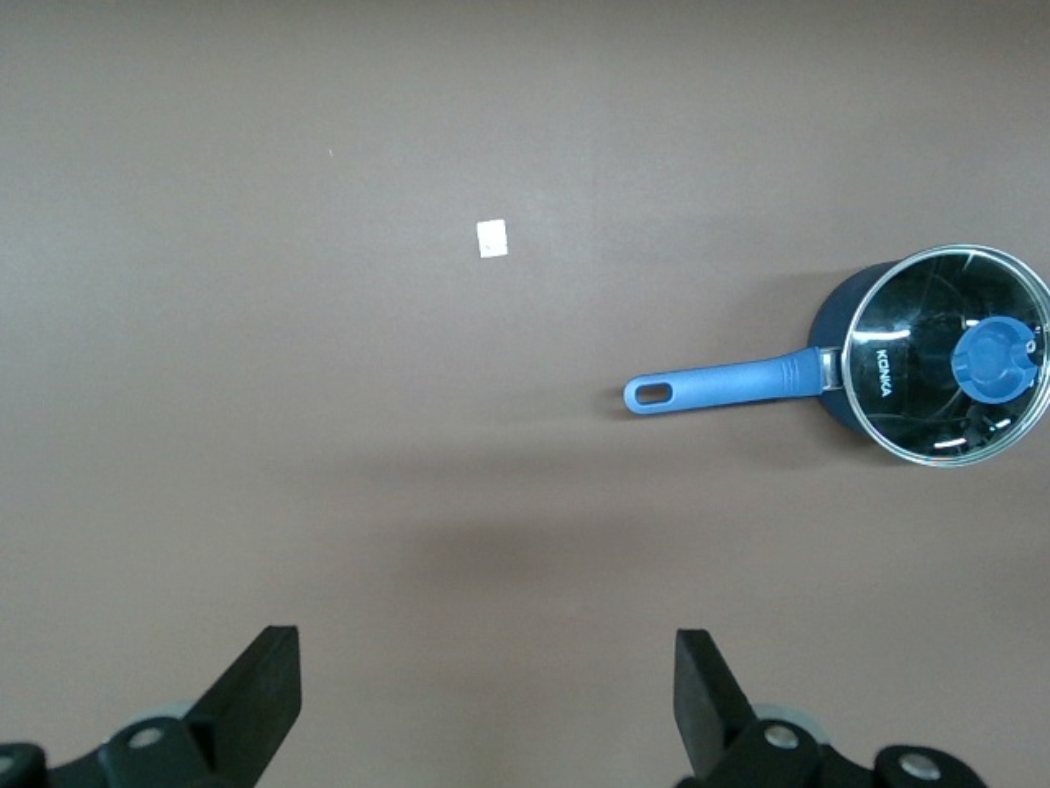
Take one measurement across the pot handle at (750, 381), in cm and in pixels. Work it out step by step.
Actual span ≈ 15.9 cm
Edge pixels: (626, 402), (822, 369)
Span in the image = √((822 - 626)² + (402 - 369)²) = 199 px
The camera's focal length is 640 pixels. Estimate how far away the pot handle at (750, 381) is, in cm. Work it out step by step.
Distance = focal length · actual span / span in the image = 640 · 15.9 / 199 = 51.1 cm
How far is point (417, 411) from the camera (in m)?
0.577
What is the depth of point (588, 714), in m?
0.610
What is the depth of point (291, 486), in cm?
58.5
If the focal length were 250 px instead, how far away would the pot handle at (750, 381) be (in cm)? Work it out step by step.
Distance = focal length · actual span / span in the image = 250 · 15.9 / 199 = 20.0 cm
